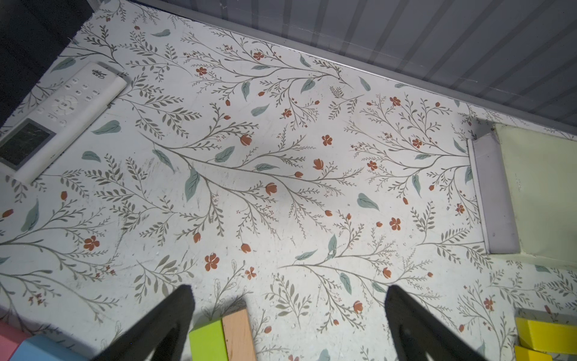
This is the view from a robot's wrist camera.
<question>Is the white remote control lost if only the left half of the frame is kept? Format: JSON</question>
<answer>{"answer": "no"}</answer>
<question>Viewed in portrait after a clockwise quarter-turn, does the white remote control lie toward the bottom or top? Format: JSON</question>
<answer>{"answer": "top"}</answer>
